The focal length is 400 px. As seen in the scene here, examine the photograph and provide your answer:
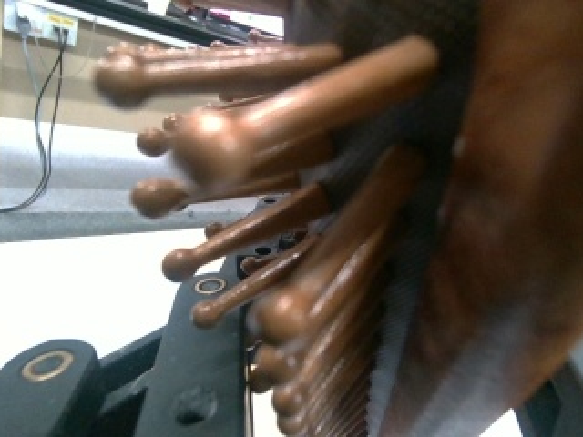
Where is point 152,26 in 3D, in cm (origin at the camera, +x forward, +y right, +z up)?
(95.9, -32.9, 45.6)

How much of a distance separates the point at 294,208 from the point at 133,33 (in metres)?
1.471

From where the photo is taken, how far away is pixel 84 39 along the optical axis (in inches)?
49.78

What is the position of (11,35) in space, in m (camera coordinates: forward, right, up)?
(1.185, -0.796, 0.524)

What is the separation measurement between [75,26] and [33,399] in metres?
1.457

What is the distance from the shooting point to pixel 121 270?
1.328ft

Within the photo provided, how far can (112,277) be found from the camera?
15.40 inches

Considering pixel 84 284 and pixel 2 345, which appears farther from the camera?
pixel 84 284

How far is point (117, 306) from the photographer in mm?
359

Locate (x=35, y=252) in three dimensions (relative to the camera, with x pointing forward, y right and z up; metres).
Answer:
(0.396, -0.244, -0.032)

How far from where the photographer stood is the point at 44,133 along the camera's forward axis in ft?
4.551

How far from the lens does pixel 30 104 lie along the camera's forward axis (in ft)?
4.245

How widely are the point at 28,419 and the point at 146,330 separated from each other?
12.36 inches

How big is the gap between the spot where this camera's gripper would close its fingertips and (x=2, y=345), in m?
0.300

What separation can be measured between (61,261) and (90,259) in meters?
0.025

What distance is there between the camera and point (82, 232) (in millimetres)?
1476

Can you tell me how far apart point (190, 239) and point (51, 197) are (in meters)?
1.314

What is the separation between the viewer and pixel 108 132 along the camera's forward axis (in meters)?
1.552

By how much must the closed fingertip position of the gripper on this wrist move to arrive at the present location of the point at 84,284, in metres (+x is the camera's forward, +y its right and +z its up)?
(0.258, -0.204, -0.053)

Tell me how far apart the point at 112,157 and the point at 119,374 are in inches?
68.66

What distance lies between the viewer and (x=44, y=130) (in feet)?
4.524
